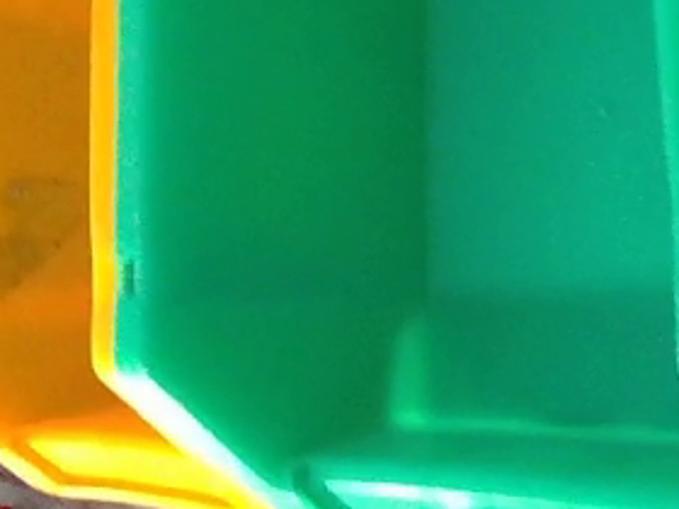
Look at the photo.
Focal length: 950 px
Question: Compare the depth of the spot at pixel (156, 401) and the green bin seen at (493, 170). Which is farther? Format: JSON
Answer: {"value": "green bin seen at (493, 170)"}

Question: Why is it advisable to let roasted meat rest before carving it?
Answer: Resting helps the meat retain its juices when it is carved.

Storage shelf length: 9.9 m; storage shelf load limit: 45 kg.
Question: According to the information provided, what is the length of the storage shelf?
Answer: 9.9 m

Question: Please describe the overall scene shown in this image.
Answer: The image is a close view of the inside of an empty green plastic bin, which fills most of the frame. A yellow-orange plastic container is beside it on the left. Bright light reflects from the edges near the bottom.

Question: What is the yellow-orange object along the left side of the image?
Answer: A plastic bin or container

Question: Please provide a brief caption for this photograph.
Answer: Close-up of brightly colored plastic bins

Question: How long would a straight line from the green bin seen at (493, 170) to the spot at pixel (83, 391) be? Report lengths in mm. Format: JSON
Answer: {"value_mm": 156}

